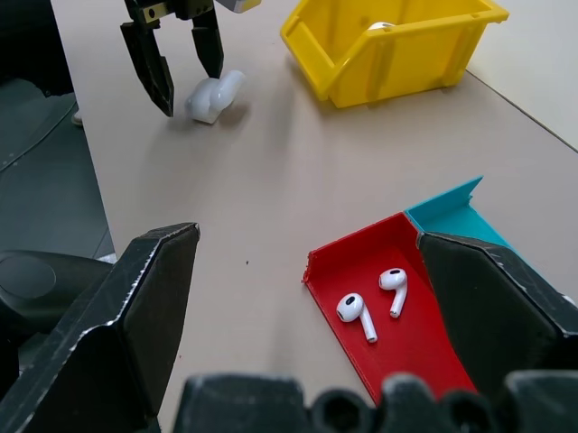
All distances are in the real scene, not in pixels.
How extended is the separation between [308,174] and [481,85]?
22.3 cm

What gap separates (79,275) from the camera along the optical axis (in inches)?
15.38

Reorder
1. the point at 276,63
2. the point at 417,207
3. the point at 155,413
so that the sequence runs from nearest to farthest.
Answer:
the point at 155,413 → the point at 417,207 → the point at 276,63

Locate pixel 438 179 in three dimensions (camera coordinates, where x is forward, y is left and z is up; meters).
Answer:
(0.283, -0.123, 0.028)

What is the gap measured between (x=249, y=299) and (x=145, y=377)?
162 millimetres

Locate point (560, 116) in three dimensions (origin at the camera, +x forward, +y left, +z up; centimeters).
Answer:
(33.2, -26.0, 9.2)

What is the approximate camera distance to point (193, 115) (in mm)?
316

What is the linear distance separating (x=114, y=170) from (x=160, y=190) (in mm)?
47

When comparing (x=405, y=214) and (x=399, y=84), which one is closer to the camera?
(x=405, y=214)

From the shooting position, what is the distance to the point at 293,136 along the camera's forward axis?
0.314 m

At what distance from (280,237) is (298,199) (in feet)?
0.121

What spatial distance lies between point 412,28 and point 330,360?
258 mm

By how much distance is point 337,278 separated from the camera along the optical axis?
229 millimetres

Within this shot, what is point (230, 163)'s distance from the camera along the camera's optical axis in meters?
0.294

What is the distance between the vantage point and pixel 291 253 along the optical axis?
0.243 m

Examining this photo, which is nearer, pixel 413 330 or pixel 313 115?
pixel 413 330

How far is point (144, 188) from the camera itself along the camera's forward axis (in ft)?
0.909

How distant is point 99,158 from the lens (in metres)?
0.296

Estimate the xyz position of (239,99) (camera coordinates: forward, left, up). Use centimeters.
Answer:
(34.5, 4.3, 11.2)

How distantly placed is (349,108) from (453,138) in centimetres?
9.7

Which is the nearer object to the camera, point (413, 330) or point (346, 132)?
point (413, 330)

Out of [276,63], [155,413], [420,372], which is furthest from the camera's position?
[276,63]

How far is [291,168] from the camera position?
291 millimetres
